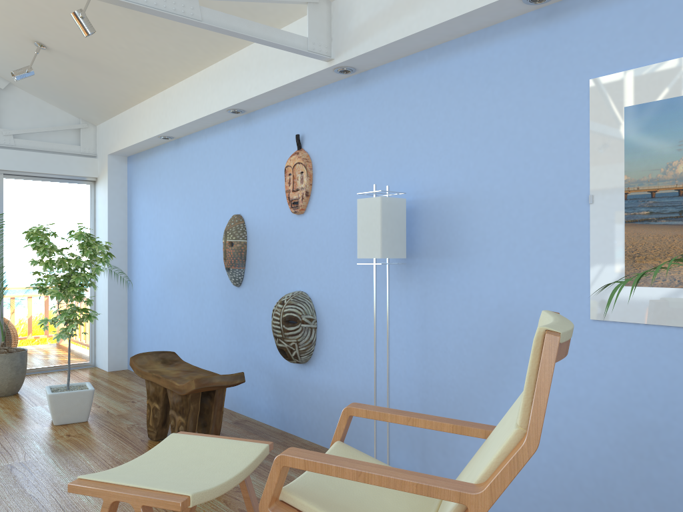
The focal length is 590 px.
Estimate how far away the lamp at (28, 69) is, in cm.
475.1
